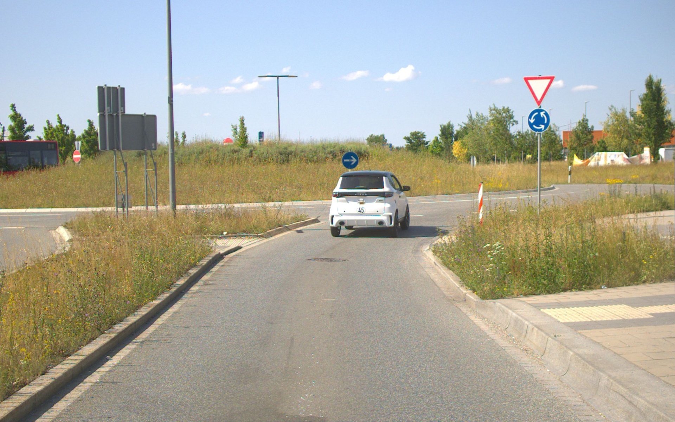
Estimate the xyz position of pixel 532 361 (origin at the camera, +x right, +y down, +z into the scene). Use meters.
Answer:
(1.72, 1.34, 10.52)

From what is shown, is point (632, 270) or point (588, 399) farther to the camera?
point (632, 270)

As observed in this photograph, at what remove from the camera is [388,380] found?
373 inches

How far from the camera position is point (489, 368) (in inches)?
392

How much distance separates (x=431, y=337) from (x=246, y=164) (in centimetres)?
3249

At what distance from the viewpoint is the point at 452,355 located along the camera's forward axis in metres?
10.8

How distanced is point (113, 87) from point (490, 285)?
16.1 m

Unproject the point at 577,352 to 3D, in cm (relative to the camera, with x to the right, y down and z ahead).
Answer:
(193, 115, 962)

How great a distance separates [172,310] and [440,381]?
5705mm

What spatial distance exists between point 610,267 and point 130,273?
584 centimetres

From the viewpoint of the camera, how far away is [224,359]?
10.5 m

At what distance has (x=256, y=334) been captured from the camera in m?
12.2

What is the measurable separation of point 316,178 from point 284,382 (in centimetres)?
3359

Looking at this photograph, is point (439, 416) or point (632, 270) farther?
point (632, 270)

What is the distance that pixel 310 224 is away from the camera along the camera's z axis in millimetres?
29771

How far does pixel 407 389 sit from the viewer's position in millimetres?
8988

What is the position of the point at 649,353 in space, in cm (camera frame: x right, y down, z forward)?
(242, 112, 929)

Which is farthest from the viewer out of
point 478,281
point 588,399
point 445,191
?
point 445,191

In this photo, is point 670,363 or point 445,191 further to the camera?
point 445,191

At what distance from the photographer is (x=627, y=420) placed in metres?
7.75

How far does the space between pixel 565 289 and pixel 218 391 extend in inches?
265

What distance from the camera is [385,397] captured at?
8718mm

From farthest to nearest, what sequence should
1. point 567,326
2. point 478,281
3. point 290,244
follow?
point 290,244 → point 478,281 → point 567,326
